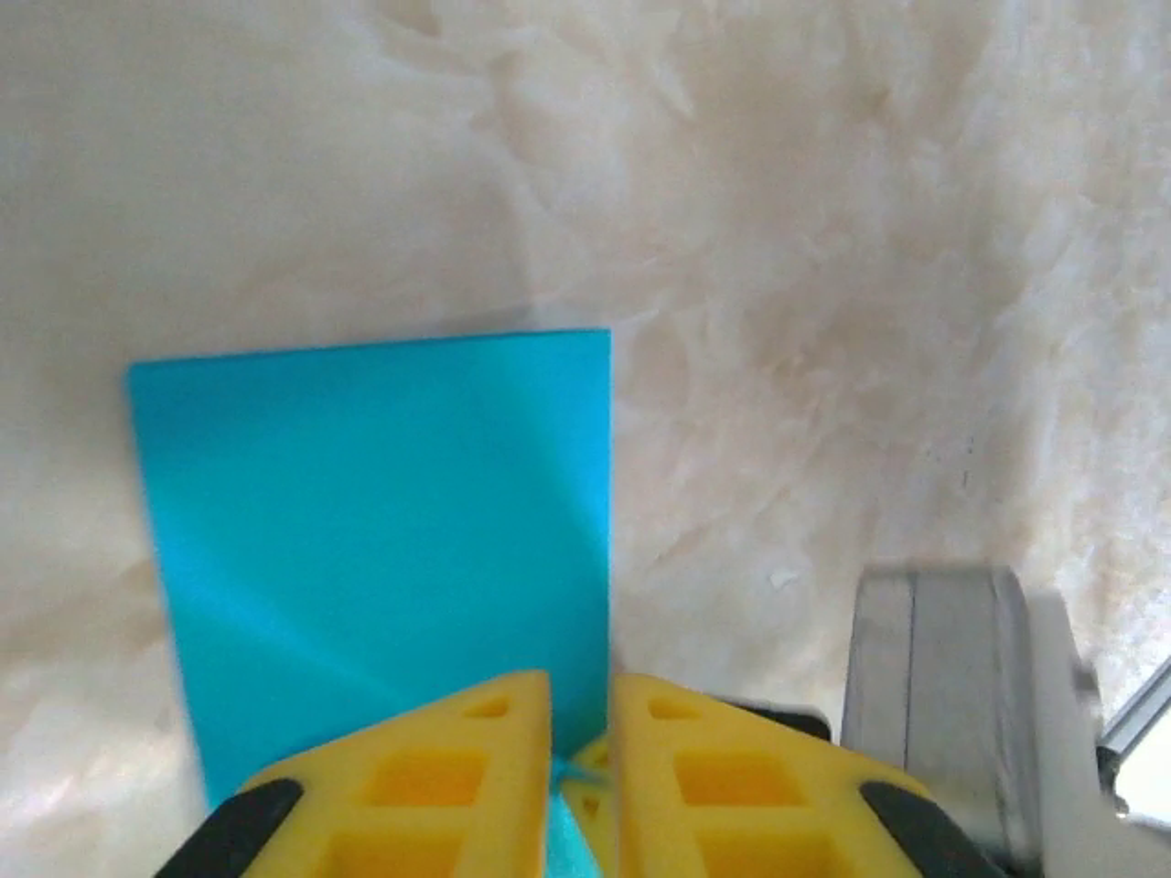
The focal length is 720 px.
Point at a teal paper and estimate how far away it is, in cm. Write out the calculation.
Position in the image: (379, 516)
Edge pixels: (163, 584), (606, 549)
Size in the image = √((606 - 163)² + (584 - 549)²) = 444 px
Real size ≈ 10.1 cm
Distance from the camera = focal length × real size / size in the image = 720 × 10.1 / 444 = 16.4 cm
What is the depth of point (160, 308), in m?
0.123
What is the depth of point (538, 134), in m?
0.158
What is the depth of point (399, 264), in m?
0.146
